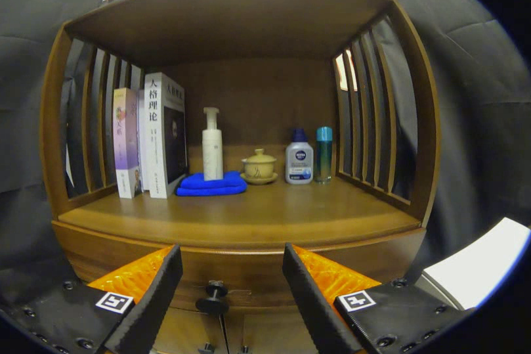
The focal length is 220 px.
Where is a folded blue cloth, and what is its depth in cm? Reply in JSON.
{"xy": [211, 184], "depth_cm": 39.7}
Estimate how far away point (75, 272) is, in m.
0.231
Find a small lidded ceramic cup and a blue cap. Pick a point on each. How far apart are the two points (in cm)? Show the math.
Small lidded ceramic cup: pixel (258, 167), depth: about 45.5 cm
Blue cap: pixel (298, 135), depth: about 44.5 cm
Difference across the image: about 11.6 cm
Depth difference = 45.5 - 44.5 = 1.0 cm
Total distance = sqrt(difference across the image^2 + depth difference^2) = sqrt(11.6^2 + 1.0^2) = 11.6 cm
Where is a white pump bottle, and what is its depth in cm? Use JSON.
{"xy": [212, 145], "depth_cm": 44.8}
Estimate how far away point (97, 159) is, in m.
0.365
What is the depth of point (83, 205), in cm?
29.6
